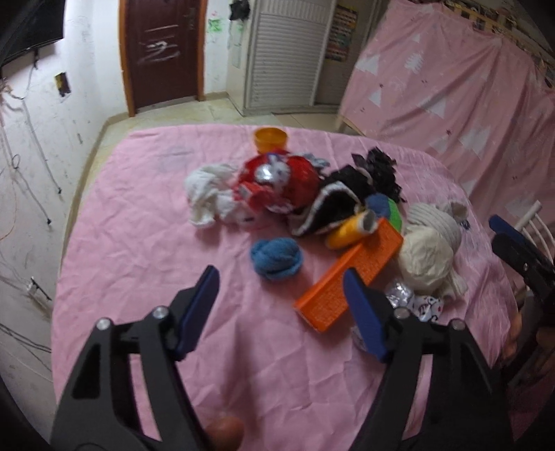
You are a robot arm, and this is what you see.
<question>Please tell me whether pixel 374,266 or pixel 256,121 is farther from the camera.</question>
<answer>From the camera's viewpoint, the farther of pixel 374,266 and pixel 256,121 is pixel 256,121.</answer>
<question>Please tell me whether pixel 295,287 or pixel 393,358 is farther from the camera.</question>
<answer>From the camera's viewpoint, the farther of pixel 295,287 and pixel 393,358 is pixel 295,287.</answer>
<question>Please tell me whether pixel 217,374 or pixel 274,74 is farther from the camera.</question>
<answer>From the camera's viewpoint, the farther of pixel 217,374 and pixel 274,74 is pixel 274,74.</answer>
<question>How far away does pixel 260,250 sit from the point where this was shot? No need to be exact.</question>
<answer>Seen from the camera, pixel 260,250 lies at a depth of 14 cm.</answer>
<question>Estimate, in the real 3D scene, the distance from pixel 374,266 to pixel 217,374. No need to be exact.</question>
<answer>A string stretched from pixel 374,266 to pixel 217,374 would measure 13 cm.</answer>
<question>Measure the straight-line distance from pixel 295,287 to pixel 274,74. No need to be exact.</question>
<answer>Between pixel 295,287 and pixel 274,74, the distance is 202 cm.</answer>
